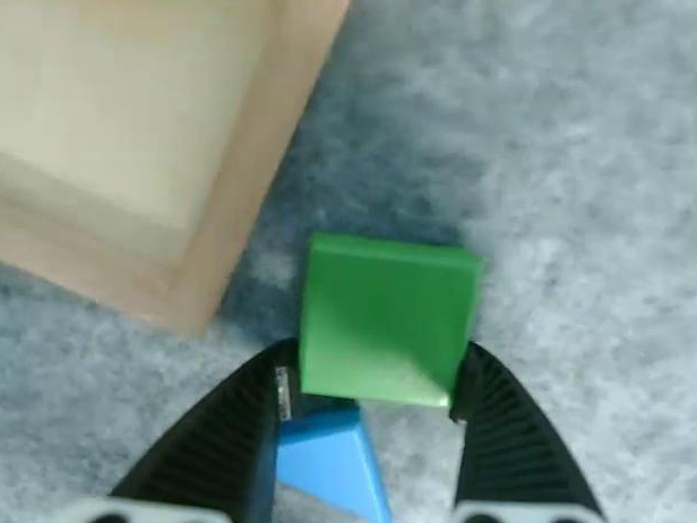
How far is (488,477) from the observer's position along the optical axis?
85mm

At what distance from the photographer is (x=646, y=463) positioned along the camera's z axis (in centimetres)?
13.1

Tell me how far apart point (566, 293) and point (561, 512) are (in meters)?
0.054

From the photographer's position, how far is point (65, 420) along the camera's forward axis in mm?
134

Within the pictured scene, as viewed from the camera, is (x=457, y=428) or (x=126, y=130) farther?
(x=457, y=428)

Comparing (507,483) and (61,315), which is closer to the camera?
(507,483)

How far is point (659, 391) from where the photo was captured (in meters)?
0.123

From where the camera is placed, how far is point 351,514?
0.463 feet

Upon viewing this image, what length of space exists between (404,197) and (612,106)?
1.74 inches

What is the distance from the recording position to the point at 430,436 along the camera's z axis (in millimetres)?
131

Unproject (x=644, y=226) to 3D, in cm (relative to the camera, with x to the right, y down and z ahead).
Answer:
(6.3, -0.7, 10.8)

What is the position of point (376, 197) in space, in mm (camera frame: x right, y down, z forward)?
(6, -14, 108)

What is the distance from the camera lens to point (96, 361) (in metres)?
0.127

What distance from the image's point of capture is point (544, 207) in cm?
10.8

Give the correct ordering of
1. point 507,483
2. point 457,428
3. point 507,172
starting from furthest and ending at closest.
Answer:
point 457,428, point 507,172, point 507,483

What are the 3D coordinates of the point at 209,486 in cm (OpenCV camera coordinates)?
(-2.2, 3.6, 8.2)

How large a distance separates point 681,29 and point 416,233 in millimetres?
63

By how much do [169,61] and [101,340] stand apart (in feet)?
0.222

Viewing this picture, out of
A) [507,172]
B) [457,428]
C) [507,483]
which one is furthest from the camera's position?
[457,428]

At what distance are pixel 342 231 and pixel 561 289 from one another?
5.1 centimetres

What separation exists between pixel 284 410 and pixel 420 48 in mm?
78

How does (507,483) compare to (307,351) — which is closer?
(507,483)

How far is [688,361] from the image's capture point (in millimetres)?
120
